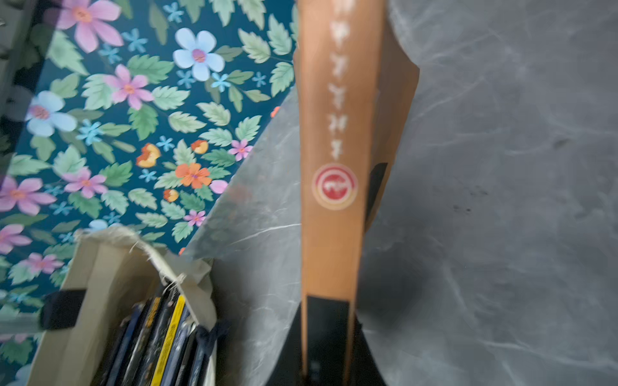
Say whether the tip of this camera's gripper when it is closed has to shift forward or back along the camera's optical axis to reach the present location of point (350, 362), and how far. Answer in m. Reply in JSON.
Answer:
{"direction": "back", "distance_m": 0.032}

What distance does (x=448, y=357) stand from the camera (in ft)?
0.507

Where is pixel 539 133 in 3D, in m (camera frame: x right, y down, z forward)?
(0.168, -0.039, 0.164)

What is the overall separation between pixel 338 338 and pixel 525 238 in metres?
0.163

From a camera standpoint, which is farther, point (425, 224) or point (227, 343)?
point (227, 343)

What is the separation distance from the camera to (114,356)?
1.023 ft

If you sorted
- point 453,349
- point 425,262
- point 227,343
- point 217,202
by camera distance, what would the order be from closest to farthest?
point 453,349, point 425,262, point 227,343, point 217,202

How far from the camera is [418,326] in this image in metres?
0.173

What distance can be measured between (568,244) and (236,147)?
1.878ft

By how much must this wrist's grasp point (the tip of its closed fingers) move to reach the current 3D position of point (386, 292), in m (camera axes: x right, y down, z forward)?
(0.061, 0.039, 0.103)

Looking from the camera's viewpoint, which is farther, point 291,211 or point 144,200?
point 144,200

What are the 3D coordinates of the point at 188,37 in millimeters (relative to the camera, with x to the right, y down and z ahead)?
(-245, -264, 404)

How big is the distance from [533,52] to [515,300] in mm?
193

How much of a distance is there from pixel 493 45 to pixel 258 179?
406mm

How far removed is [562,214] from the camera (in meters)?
0.141

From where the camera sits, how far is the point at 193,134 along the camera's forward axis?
0.501 metres

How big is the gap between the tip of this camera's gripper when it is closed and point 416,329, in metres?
0.122

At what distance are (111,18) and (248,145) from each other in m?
0.303

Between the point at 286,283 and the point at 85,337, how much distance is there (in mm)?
259

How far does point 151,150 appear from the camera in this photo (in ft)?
1.609

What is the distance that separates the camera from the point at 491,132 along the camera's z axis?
0.188 meters

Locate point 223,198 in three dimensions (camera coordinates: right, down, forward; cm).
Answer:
(-25.7, 2.5, 58.0)

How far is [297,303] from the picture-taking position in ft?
0.880

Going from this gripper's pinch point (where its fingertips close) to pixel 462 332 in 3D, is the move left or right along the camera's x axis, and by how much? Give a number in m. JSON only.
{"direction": "right", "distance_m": 0.101}

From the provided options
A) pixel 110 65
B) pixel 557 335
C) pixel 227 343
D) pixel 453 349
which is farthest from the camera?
pixel 110 65

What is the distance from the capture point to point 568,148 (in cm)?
15.0
